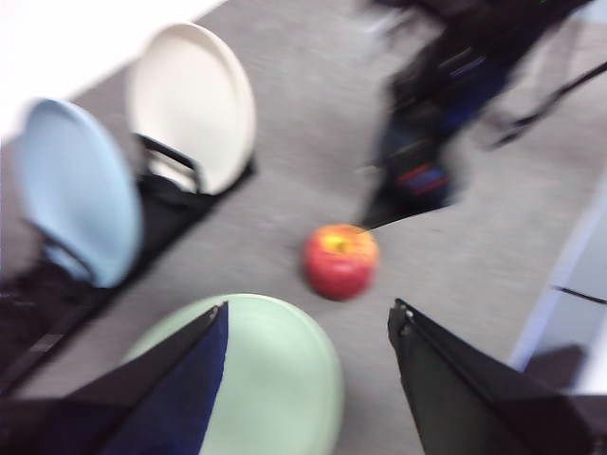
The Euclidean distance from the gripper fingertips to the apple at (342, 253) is 28cm.
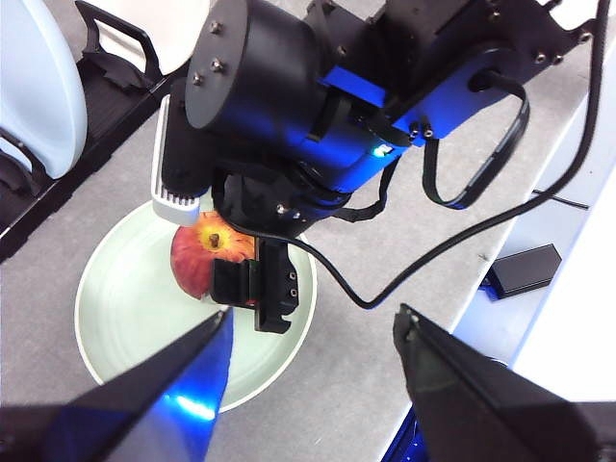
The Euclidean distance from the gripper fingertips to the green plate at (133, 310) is 30cm.
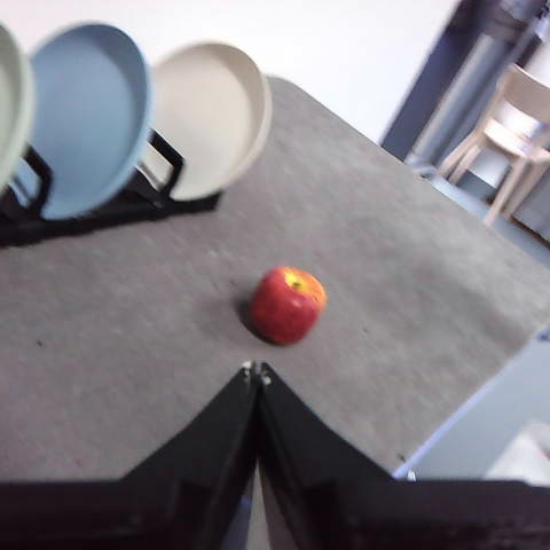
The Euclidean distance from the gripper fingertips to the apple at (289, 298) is 36cm.
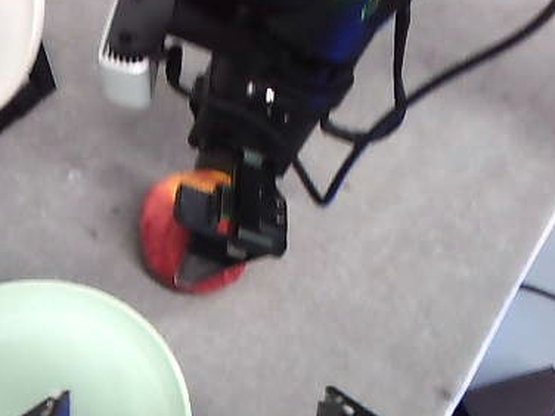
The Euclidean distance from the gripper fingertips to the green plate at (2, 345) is 31cm.
